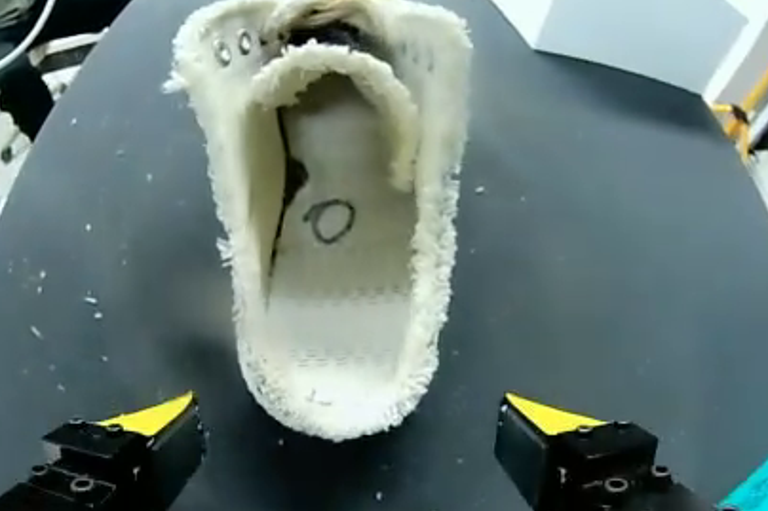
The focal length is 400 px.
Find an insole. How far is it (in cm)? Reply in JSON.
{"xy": [341, 272], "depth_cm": 16.9}
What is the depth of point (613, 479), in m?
0.061
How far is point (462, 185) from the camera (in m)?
0.213
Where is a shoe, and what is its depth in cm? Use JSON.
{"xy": [337, 354], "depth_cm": 15.2}
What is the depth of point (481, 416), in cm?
15.6
